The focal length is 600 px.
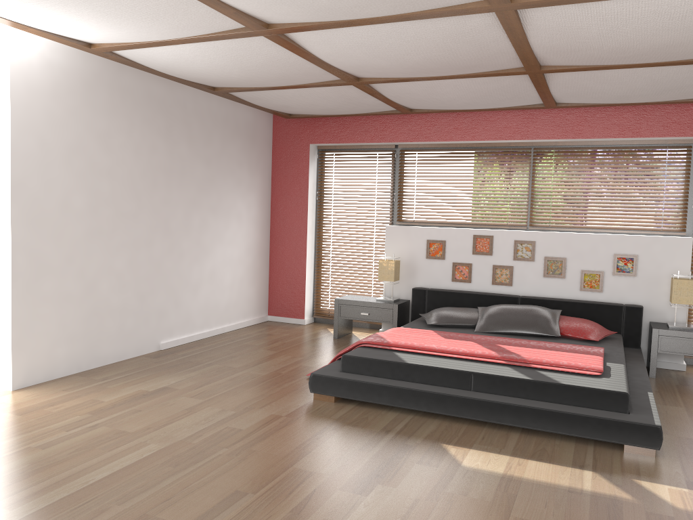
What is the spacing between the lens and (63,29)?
3.63 metres

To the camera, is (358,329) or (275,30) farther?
(358,329)

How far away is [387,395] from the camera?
155 inches

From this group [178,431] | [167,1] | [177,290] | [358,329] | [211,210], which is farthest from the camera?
[358,329]

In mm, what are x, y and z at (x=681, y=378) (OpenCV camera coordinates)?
(2855, 1013, 5120)

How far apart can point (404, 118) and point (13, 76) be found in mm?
3751

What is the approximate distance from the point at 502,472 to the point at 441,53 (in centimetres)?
251

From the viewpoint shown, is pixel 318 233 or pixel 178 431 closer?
pixel 178 431

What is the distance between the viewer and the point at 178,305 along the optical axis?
5.71 metres

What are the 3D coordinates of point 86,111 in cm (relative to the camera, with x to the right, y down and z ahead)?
(-199, -114, 459)

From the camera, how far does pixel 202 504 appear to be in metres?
2.63

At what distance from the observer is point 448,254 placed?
622 cm

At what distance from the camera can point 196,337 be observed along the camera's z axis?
5968mm

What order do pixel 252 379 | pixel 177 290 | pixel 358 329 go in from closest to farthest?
pixel 252 379 → pixel 177 290 → pixel 358 329

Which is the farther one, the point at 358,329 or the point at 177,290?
the point at 358,329

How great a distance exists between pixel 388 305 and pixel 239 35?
318cm

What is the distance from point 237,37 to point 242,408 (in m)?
2.36

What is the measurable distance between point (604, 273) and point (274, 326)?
3.54 metres

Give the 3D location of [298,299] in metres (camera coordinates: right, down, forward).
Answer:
(-0.57, 0.47, 7.07)

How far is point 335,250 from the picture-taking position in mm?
7057

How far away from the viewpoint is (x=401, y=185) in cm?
668

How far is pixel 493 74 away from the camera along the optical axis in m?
4.41

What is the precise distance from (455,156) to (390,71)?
227cm
